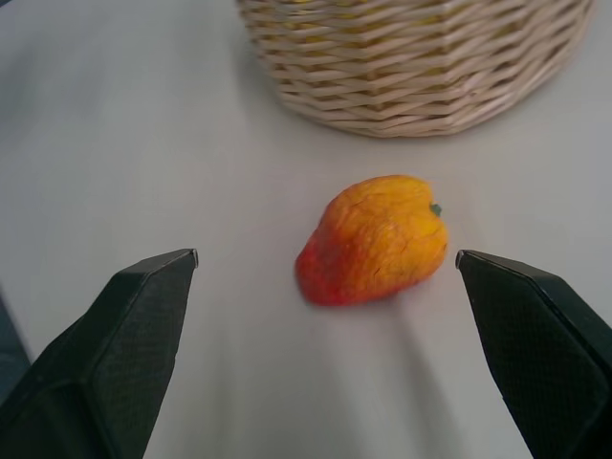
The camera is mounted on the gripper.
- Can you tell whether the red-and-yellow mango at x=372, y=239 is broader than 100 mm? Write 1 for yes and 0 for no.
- 0
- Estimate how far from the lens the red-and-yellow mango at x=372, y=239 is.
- 14.6 cm
